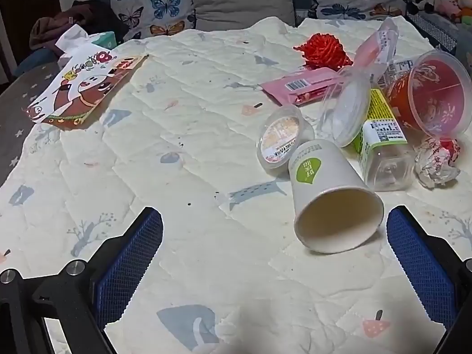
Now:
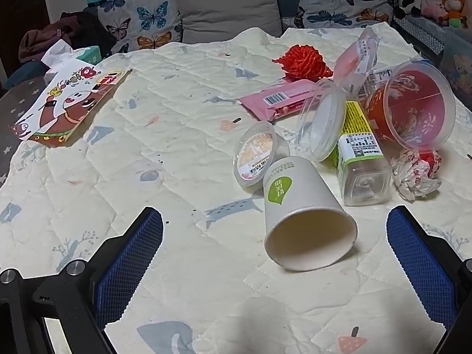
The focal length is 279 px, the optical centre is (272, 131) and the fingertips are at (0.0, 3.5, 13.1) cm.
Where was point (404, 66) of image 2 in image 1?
[426, 56]
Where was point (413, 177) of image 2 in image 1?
[434, 164]
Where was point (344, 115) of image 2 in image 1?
[368, 102]
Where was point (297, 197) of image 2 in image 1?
[327, 177]
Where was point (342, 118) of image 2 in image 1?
[366, 104]
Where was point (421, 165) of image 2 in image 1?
[442, 152]
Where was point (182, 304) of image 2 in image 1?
[205, 287]
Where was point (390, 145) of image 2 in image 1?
[411, 132]
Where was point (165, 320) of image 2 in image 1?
[187, 304]
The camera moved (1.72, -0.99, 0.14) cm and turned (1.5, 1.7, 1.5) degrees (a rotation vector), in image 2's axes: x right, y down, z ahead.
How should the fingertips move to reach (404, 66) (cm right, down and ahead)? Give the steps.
Match in image 1: (426, 56)
Lens distortion: too large to triangulate
Estimated depth ≈ 24.2 cm
Right of the camera ≈ 12.7 cm
Down from the camera ≈ -6.2 cm
From the fingertips = (right, down, depth) − fingertips = (12.7, -6.2, 24.2) − (0.0, 3.5, 13.1) = (12.7, -9.7, 11.1) cm
Would the fingertips close on that exact spot? no
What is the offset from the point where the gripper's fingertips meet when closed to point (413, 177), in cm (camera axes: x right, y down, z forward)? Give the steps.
Match in image 1: (434, 164)
Lens distortion: too large to triangulate
Estimated depth ≈ 24.5 cm
Right of the camera ≈ 13.8 cm
Down from the camera ≈ 4.6 cm
From the fingertips = (right, down, depth) − fingertips = (13.8, 4.6, 24.5) − (0.0, 3.5, 13.1) = (13.8, 1.1, 11.4) cm
Would the fingertips close on that exact spot? no
